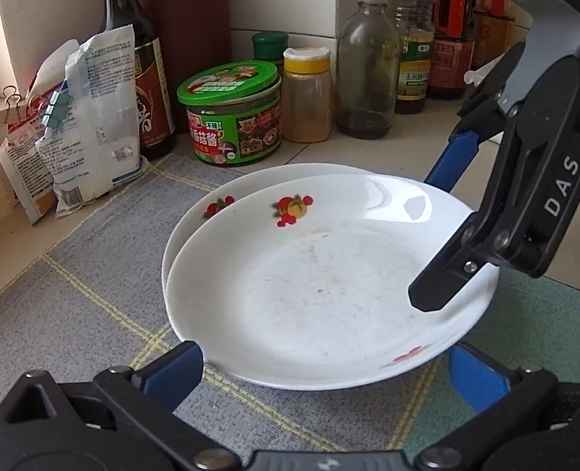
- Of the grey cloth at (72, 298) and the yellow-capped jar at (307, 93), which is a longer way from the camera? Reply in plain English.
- The more distant is the yellow-capped jar.
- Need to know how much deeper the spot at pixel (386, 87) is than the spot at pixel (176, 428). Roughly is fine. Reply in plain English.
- Approximately 0.31m.
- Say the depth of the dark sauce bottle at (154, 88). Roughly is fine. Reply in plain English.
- 0.36m from the camera.
